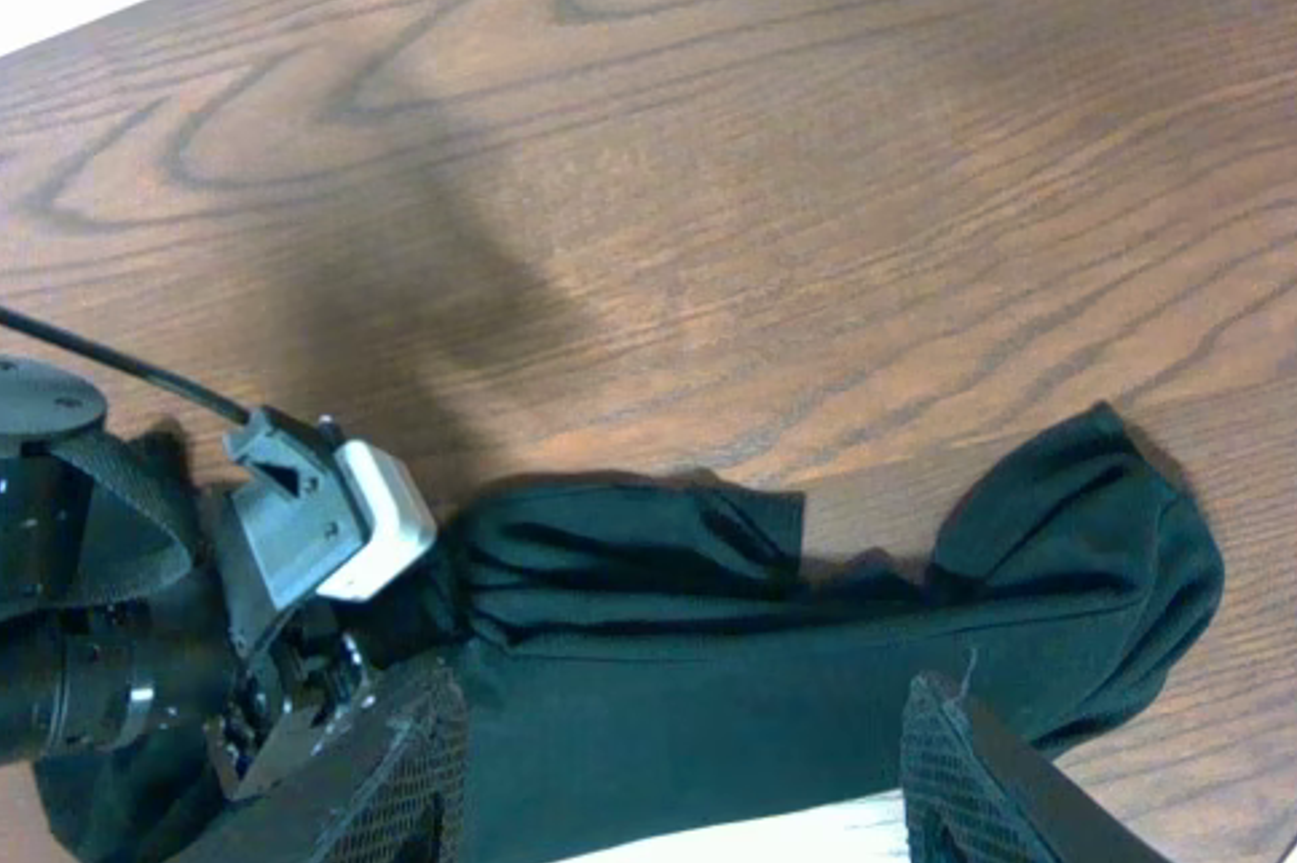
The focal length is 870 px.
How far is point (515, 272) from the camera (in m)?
0.431
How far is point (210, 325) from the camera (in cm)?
47.0
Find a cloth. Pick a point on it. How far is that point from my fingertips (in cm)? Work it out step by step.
Where the fingertips would meet: at (684, 738), depth ≈ 9.5 cm
Cloth: at (684, 682), depth ≈ 39.3 cm
Ahead = object depth − fingertip depth = 39.3 − 9.5 = 29.8 cm
Right of the fingertips ≈ 0.0 cm
Down from the fingertips ≈ 8.4 cm
Distance = √(ahead² + right² + down²) = √(29.8² + 0.0² + 8.4²) = 31.0 cm
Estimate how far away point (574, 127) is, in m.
0.430
